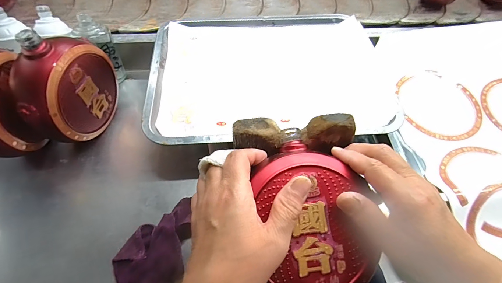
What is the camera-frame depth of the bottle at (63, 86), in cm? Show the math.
Opposite edges: (63, 37), (64, 142)
True size across the view ≈ 14.3 cm
Apparent size = √((64 - 63)² + (142 - 37)²) = 105 px
Focal length ≈ 270 px
Distance = focal length · true size / apparent size = 270 · 14.3 / 105 = 36.8 cm
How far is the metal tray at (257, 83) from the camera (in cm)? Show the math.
Opposite edges: (142, 112), (399, 101)
True size across the view ≈ 39.5 cm
Apparent size = √((399 - 142)² + (112 - 101)²) = 257 px
Distance = focal length · true size / apparent size = 270 · 39.5 / 257 = 41.5 cm
